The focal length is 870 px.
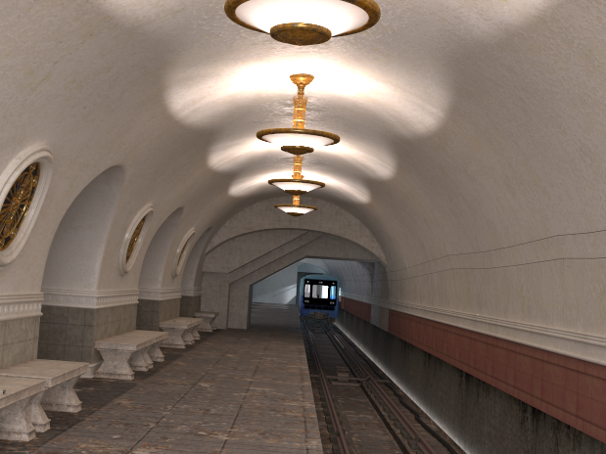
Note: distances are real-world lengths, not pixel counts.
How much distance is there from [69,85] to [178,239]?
11.5 m

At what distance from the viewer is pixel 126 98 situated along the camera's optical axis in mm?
8843

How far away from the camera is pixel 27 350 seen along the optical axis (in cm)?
904

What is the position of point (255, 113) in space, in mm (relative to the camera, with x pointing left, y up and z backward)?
(695, 1632, -12500)

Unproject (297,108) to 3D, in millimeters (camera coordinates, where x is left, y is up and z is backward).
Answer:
(74, 1422, -10395)

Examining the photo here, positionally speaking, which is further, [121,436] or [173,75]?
[173,75]

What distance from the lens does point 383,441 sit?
1539 centimetres

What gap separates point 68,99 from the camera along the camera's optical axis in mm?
7618

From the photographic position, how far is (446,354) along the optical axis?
1582cm

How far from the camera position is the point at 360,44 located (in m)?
8.82

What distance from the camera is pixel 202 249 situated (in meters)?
23.9

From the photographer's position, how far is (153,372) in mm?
13317

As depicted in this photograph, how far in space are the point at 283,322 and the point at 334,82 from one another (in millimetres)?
23423

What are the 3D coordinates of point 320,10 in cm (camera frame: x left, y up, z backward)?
(-11, 133, -532)

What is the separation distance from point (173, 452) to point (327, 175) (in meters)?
12.4

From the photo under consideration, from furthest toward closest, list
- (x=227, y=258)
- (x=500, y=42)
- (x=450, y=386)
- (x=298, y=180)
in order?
(x=227, y=258), (x=450, y=386), (x=298, y=180), (x=500, y=42)

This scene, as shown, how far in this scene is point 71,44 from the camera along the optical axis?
673cm

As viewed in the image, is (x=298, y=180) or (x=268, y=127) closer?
(x=268, y=127)

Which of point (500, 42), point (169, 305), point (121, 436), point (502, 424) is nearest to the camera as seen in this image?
point (500, 42)

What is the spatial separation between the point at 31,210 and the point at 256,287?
178ft

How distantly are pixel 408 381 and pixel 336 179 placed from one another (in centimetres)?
540

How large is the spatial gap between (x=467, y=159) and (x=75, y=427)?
18.4ft

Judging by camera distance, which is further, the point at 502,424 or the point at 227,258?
the point at 227,258
